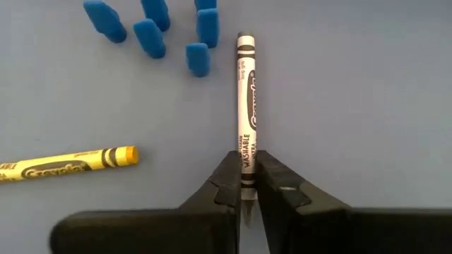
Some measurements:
Input: How big is the sideways gap from the hand to the white crayon @ (x=246, y=116), and which way? (Unit: centimetres)
Output: left 0.1 cm
Input: What forward distance along the approach axis separates the fingertips from the white crayon @ (x=246, y=116)? (Unit: centimetres)
Output: 0.6 cm
Input: Is the yellow crayon @ (x=67, y=164) sitting left or right of the fingertips?
Output: left
Input: In image space from the wrist cam, does the gripper go up or down toward the white crayon @ (x=246, y=116)?
Output: up
